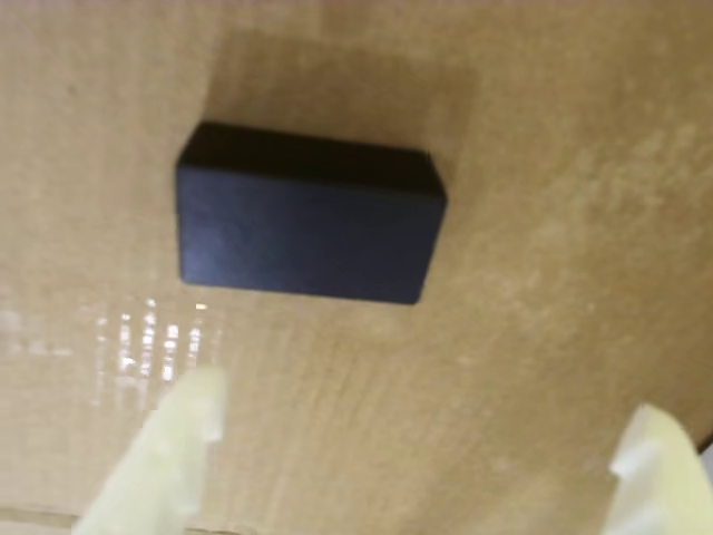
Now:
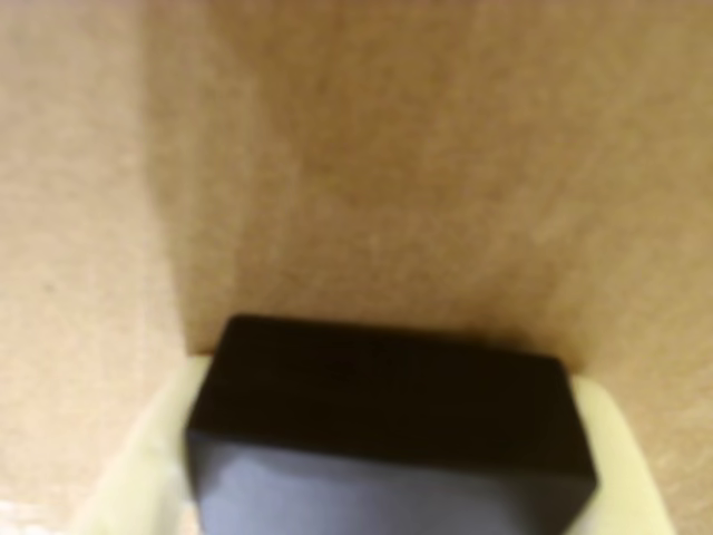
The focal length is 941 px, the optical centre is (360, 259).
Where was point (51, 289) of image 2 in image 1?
[79, 98]
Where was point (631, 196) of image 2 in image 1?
[483, 34]
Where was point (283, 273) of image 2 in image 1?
[245, 90]
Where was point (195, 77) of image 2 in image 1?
out of view
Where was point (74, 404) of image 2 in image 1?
[85, 207]
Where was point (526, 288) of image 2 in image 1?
[416, 109]
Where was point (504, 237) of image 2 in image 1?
[398, 65]
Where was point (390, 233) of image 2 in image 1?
[320, 59]
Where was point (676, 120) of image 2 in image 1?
out of view
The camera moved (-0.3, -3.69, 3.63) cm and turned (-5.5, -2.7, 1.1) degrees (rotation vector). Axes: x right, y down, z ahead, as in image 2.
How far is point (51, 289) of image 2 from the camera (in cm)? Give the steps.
Same point in image 1: (79, 98)
Lens distortion: small
With the camera's turn undone = (79, 98) rotated by (5.5, 2.7, -1.1) degrees = (117, 11)
Shift in y = 11 − 289 = -278 px
Pixels from centre = 11 − 259 = -248 px
Depth = (focal length × move down − pixels from centre × move ahead) / shift = (941 × (-3.69) − (-248) × 3.63) / (-278) = (-3472.29 − (-900.24)) / (-278) = -2572.05 / (-278) = 9.3 cm
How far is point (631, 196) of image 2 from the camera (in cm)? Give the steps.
Same point in image 1: (483, 34)
Lens distortion: small
With the camera's turn undone = (483, 34) rotated by (5.5, 2.7, -1.1) degrees = (527, -69)
Shift in y = -69 − 196 = -265 px
Pixels from centre = -69 − 259 = -328 px
Depth = (focal length × move down − pixels from centre × move ahead) / shift = (941 × (-3.69) − (-328) × 3.63) / (-265) = (-3472.29 − (-1190.64)) / (-265) = -2281.65 / (-265) = 8.6 cm
